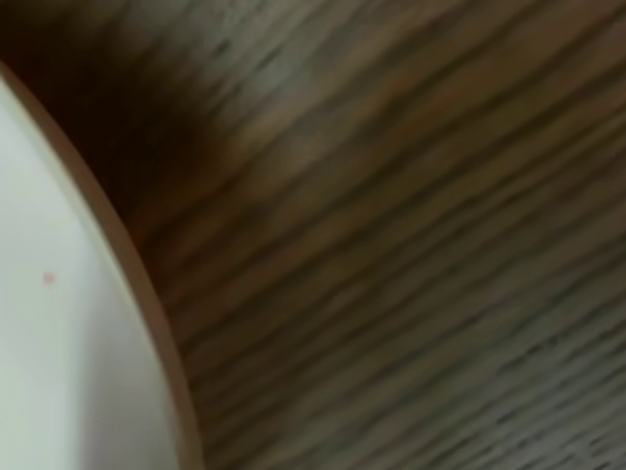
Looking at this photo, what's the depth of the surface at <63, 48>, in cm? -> 14.6 cm.
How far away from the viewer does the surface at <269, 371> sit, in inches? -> 6.4 in.
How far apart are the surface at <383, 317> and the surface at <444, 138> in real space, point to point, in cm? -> 4.2 cm.
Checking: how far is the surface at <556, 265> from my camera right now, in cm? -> 15.6 cm.
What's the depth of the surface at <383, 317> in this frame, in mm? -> 159 mm.
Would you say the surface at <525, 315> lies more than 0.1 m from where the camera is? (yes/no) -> Yes.
